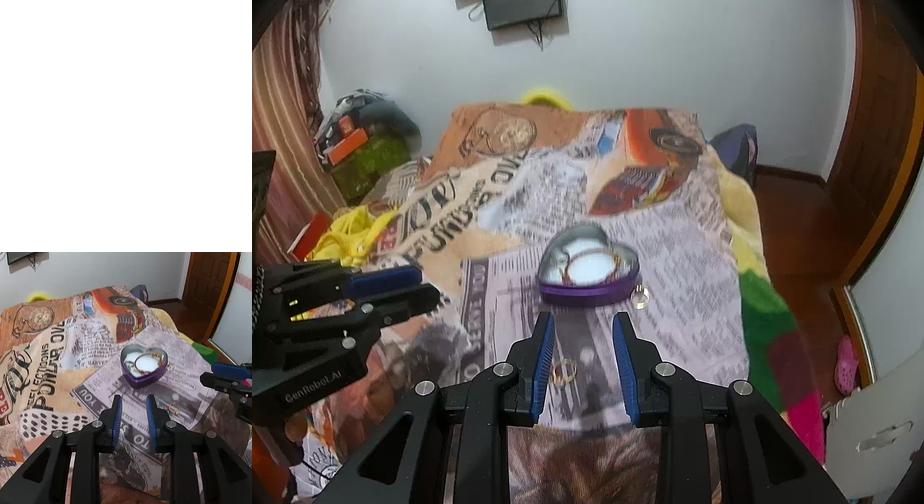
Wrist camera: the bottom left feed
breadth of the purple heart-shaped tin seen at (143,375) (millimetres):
93
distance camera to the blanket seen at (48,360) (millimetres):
285
